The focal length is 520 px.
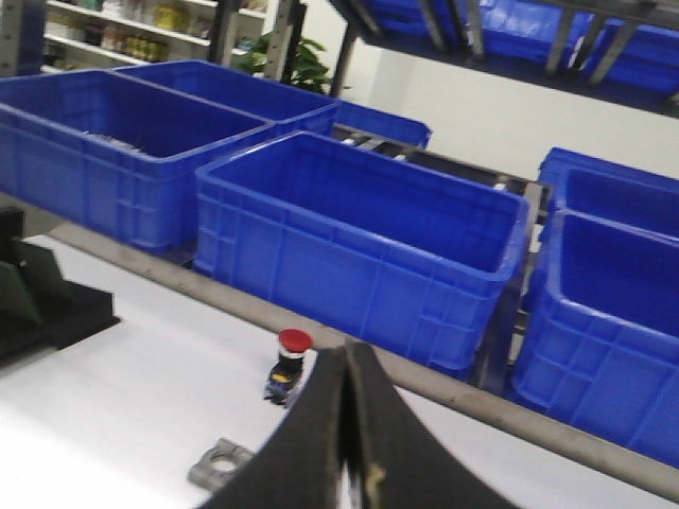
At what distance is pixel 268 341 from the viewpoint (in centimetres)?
68.9

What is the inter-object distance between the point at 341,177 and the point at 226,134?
0.244 metres

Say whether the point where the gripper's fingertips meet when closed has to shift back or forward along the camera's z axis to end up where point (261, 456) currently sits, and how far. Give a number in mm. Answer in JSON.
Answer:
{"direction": "back", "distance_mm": 44}

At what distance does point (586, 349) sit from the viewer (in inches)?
22.58

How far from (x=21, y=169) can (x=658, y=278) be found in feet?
3.253

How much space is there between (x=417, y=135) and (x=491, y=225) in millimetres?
1508

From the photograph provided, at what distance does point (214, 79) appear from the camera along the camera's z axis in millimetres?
1365

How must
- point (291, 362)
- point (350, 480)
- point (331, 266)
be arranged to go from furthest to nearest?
point (331, 266) → point (291, 362) → point (350, 480)

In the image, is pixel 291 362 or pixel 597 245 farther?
pixel 597 245

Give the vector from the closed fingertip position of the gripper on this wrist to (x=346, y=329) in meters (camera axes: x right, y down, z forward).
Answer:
(0.010, 0.083, 0.574)

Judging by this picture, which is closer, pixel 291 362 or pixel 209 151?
pixel 291 362

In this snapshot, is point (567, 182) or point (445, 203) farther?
point (567, 182)

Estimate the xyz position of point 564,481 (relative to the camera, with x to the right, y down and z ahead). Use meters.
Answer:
(0.245, 0.257, 0.565)

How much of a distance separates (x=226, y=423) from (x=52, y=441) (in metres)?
0.153

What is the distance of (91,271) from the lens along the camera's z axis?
2.477 ft

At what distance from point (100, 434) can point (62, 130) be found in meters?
0.466

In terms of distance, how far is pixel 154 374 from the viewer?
0.572m

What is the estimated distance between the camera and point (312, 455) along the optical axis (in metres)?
0.073

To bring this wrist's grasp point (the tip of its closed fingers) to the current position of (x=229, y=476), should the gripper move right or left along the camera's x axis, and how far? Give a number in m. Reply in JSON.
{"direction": "left", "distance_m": 0.094}

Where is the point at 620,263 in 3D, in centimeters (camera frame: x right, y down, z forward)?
(43.9, 3.3, 81.6)

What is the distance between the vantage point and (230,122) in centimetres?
99.3

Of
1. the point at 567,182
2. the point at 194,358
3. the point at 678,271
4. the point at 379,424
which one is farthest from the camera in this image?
the point at 567,182

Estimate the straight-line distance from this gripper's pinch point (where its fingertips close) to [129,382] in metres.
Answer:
0.500

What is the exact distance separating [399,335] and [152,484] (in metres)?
0.333

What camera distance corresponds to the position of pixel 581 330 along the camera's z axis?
0.567 m

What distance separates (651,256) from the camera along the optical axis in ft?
2.612

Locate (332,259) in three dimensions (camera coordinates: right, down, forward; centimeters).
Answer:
(-0.5, 2.1, 65.8)
